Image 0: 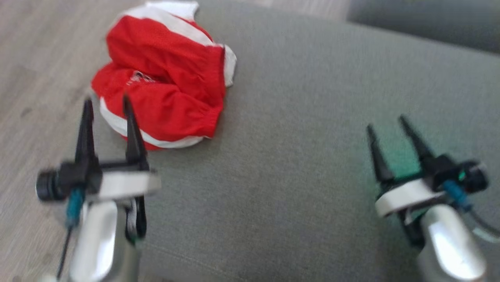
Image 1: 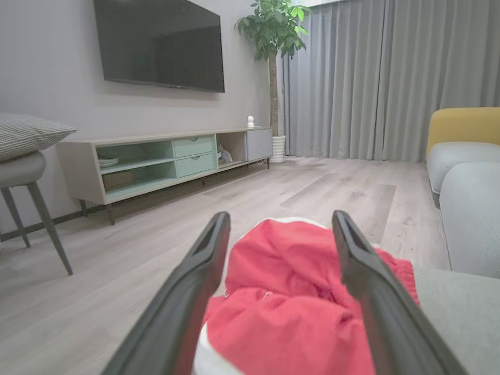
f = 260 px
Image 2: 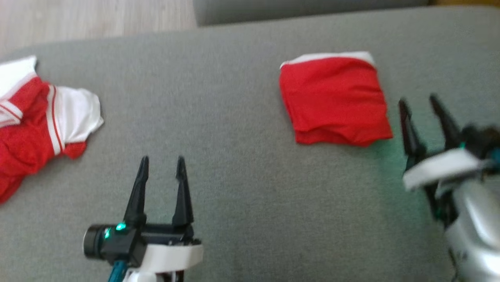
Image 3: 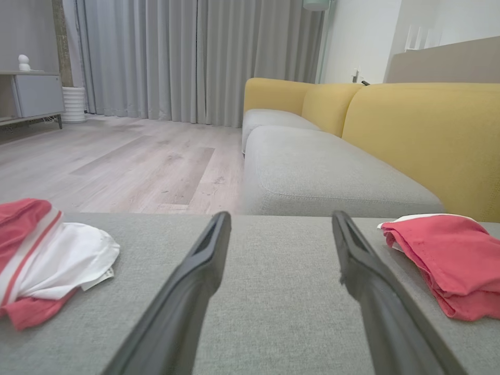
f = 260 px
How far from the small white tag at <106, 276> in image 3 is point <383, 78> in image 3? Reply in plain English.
It comes to 1.97 m.

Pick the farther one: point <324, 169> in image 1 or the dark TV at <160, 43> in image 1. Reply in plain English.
Point <324, 169> in image 1, I'd say.

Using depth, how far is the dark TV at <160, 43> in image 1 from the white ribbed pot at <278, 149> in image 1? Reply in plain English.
I'd say 1.79 m.

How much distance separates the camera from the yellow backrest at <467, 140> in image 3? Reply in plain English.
The camera is 0.66 m from the yellow backrest at <467, 140> in image 3.

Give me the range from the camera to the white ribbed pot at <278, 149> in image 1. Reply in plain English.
The camera is 3.38 m from the white ribbed pot at <278, 149> in image 1.

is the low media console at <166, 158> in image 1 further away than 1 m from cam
yep

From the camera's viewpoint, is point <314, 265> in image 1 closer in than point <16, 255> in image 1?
yep

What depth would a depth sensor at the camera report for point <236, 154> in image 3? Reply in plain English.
2.25 m or so.

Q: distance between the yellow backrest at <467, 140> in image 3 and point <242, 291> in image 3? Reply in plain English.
Best guess: 0.79 m.

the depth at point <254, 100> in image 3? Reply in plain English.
2.93 m from the camera.

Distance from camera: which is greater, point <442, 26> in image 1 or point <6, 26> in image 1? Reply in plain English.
Point <442, 26> in image 1 is further away.

